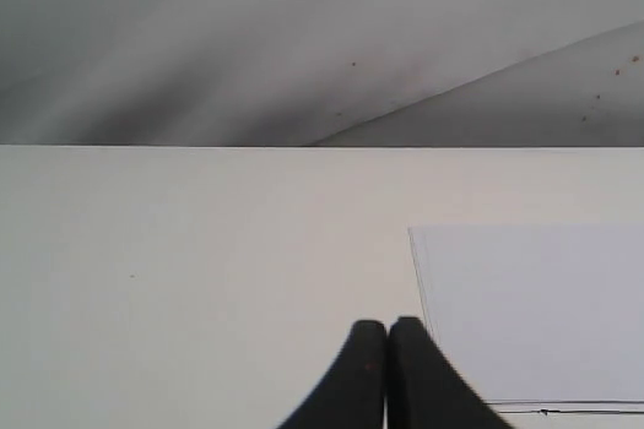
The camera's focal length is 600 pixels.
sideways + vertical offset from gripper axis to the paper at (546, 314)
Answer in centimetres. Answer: 12.1 centimetres to the right and 14.9 centimetres down.
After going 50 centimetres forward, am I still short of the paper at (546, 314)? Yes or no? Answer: no
